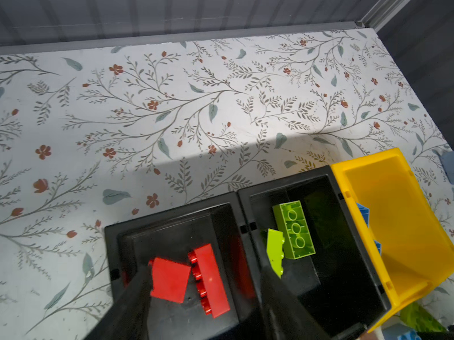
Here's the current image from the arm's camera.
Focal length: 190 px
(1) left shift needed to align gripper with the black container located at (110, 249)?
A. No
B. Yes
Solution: B. Yes
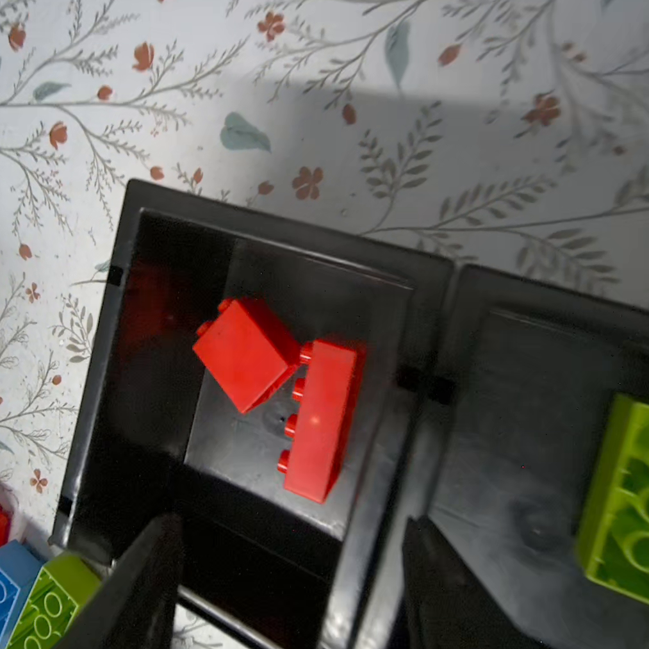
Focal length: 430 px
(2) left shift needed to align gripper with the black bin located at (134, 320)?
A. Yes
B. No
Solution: A. Yes
